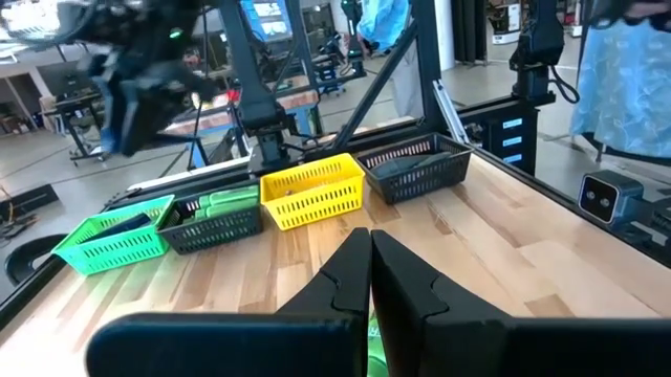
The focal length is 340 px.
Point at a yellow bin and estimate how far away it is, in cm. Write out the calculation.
Position in the image: (312, 192)
Opposite edges: (264, 206), (364, 177)
Size in the image = √((364 − 264)² + (206 − 177)²) = 104 px
Real size ≈ 14.7 cm
Distance from the camera = focal length × real size / size in the image = 340 × 14.7 / 104 = 48.1 cm
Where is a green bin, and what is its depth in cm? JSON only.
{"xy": [131, 246], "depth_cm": 49.8}
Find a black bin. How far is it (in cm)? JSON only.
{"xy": [406, 184], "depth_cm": 50.1}
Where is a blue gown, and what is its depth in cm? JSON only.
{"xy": [623, 109], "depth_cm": 194.0}
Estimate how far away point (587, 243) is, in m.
0.35
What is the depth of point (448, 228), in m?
0.43
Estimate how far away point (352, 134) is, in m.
0.78
